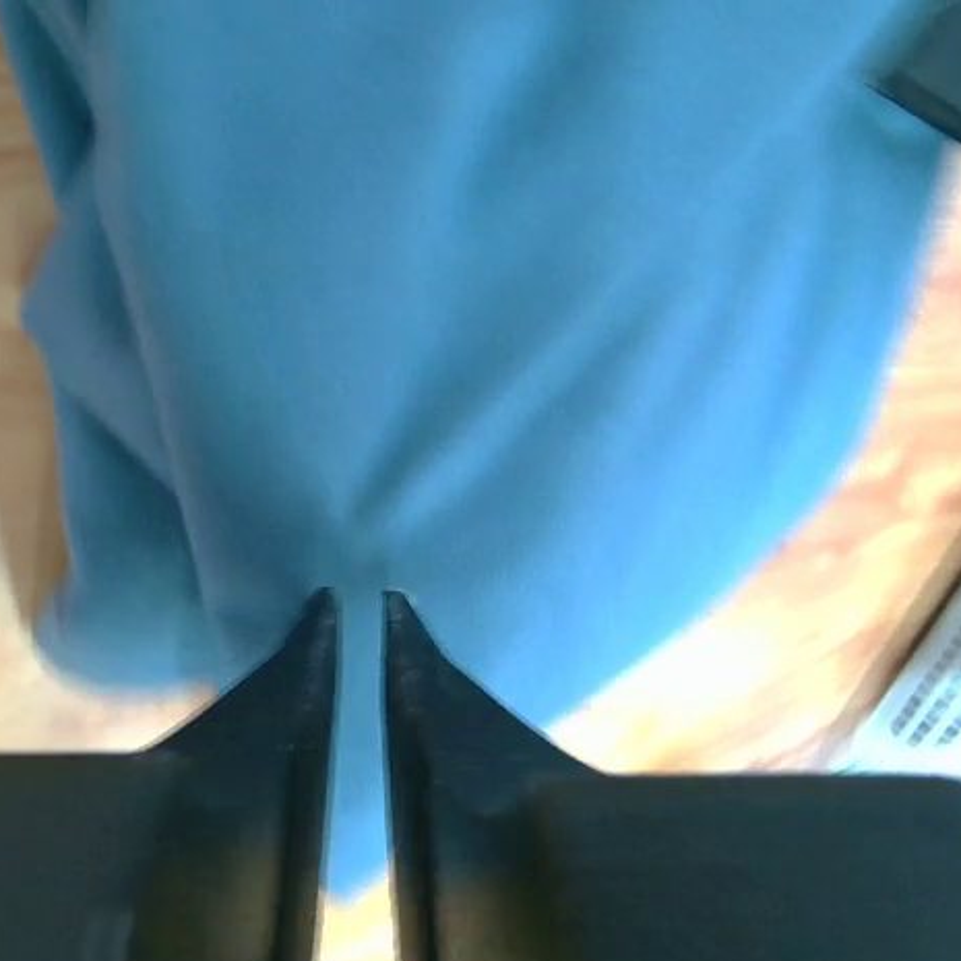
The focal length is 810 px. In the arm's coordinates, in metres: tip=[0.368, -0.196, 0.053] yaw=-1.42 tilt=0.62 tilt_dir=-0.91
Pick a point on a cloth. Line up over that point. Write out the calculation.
Cloth: pixel (490, 308)
Going straight down, the gripper lands at: (350, 603)
Offset right in the image ≈ 0.028 m
Offset up in the image ≈ 0.051 m
Image right, in the arm's axes = (cos(yaw), sin(yaw)) = (cos(-1.42), sin(-1.42)) = (0.150, -0.989)
Image up, in the arm's axes = (-sin(yaw), cos(yaw)) = (0.989, 0.150)
Move = offset right × image right + offset up × image up = 0.028 × (0.150, -0.989) + 0.051 × (0.989, 0.150) = (0.055, -0.020) m
Goal = tip + move = (0.368, -0.196) + (0.055, -0.020) = (0.423, -0.216) m
Length of the move = √(0.055² + (-0.020)²) = 0.059 m
Lined up already (within 0.02 m)? 0.059 ≥ 0.02, so no
